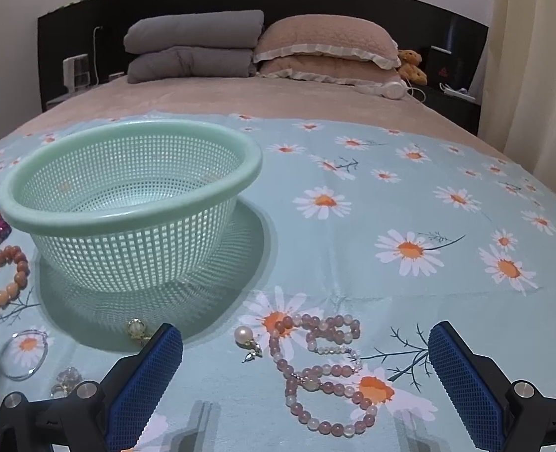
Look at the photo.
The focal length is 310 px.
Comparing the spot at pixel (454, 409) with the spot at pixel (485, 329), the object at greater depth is the spot at pixel (485, 329).
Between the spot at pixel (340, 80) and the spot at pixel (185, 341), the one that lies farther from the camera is the spot at pixel (340, 80).
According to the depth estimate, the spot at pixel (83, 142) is 0.25 m from the camera.
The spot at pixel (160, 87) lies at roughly 0.97 m from the camera.
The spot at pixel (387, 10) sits 1.34 m from the camera.
